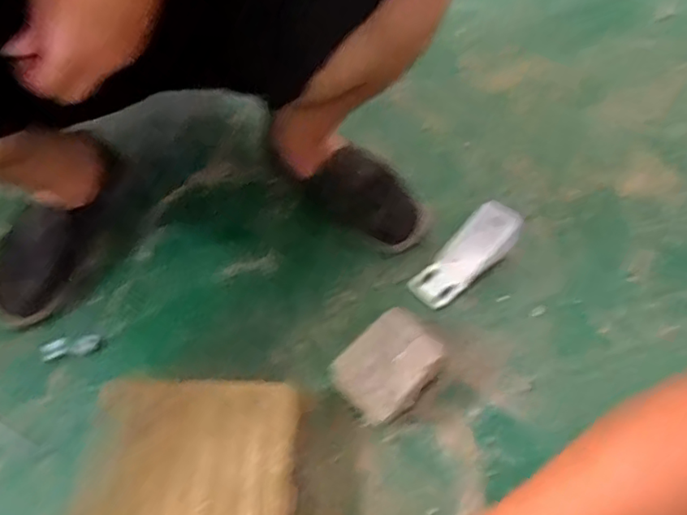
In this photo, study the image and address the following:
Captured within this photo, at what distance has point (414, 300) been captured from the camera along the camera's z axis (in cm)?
69.6

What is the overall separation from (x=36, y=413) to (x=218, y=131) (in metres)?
0.421

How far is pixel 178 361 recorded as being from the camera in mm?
662

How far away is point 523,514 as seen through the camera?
400 millimetres

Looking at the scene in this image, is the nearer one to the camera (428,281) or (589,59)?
(428,281)

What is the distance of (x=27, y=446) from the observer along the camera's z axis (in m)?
0.612

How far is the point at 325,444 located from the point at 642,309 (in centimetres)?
40.1

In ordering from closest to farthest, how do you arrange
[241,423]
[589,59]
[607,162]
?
[241,423] < [607,162] < [589,59]

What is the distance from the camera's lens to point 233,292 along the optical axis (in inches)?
27.26

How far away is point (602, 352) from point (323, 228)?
0.354m

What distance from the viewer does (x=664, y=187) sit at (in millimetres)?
796

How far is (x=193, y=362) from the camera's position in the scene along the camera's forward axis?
661mm

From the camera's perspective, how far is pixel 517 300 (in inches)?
27.45

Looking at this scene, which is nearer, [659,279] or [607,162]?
[659,279]

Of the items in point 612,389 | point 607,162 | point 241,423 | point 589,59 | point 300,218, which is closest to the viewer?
point 241,423

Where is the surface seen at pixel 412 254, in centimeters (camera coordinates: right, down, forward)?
(8.4, -0.3, 72.0)

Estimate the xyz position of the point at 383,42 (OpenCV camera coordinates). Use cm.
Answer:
(3.3, -17.7, 48.3)

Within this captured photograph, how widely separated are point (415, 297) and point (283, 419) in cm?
22.2

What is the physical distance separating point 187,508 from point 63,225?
1.196 feet

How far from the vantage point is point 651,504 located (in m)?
0.370

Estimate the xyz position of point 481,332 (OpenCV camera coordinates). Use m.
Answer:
(0.158, 0.086, 0.672)

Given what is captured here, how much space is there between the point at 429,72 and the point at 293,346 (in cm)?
49.3
